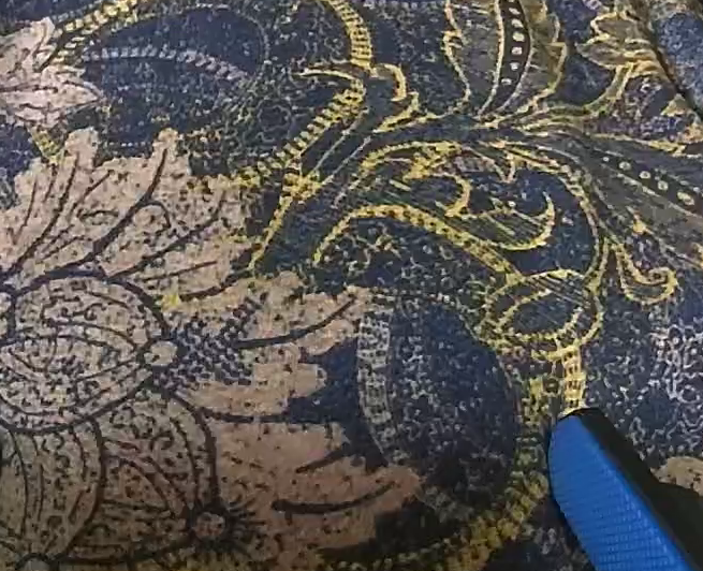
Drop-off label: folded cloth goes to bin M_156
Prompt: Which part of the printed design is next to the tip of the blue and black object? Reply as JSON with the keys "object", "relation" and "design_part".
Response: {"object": "blue and black object", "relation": "next to", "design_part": "yellow curling stem"}

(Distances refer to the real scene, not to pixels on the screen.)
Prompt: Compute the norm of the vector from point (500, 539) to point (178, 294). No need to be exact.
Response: 0.07 m

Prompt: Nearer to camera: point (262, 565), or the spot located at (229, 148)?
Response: point (262, 565)

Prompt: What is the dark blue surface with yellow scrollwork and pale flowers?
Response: Patterned fabric

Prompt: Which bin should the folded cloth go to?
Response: M_156

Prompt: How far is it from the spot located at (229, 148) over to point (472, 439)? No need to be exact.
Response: 0.07 m

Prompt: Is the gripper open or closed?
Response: Can't tell from this view

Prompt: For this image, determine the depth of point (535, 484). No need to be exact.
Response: 0.10 m

